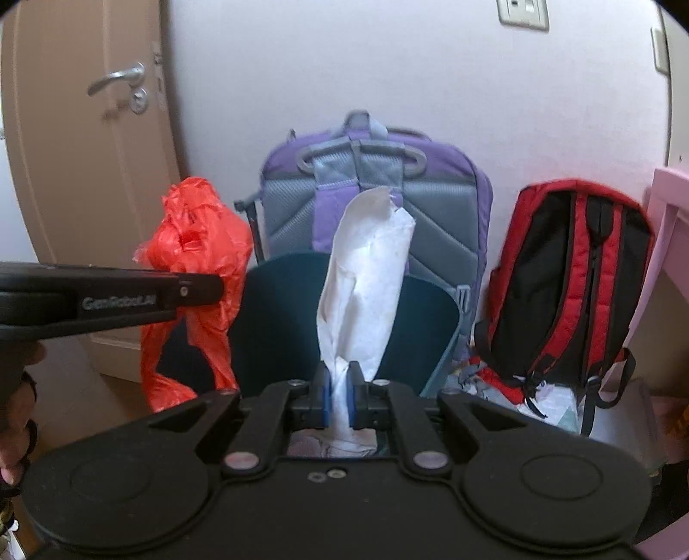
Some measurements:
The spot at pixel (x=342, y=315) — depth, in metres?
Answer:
It's 0.137 m away.
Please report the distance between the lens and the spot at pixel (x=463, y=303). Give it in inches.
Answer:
Approximately 16.1 in.
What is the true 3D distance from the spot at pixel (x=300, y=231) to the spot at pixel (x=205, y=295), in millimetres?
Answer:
It's about 260 mm.
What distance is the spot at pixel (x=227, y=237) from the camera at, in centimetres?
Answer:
19.9 cm.
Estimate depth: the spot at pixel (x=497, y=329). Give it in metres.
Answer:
0.482 m, roughly.
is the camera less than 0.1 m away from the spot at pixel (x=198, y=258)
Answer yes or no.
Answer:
no
